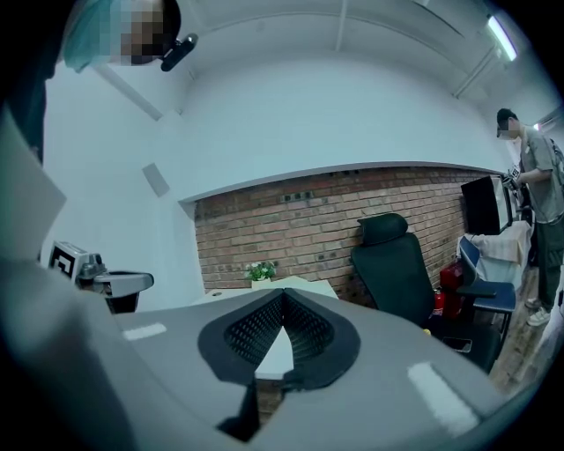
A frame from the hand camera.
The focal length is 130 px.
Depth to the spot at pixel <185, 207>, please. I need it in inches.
That's 33.7 inches.

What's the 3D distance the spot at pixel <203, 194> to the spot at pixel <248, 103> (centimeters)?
My estimate is 76.8 centimeters.

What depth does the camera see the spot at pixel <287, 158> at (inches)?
About 28.7 inches.

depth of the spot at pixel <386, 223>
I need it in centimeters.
About 65.2 centimeters.

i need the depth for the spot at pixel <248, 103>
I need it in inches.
Looks like 31.3 inches.

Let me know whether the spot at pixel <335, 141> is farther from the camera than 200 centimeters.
nope

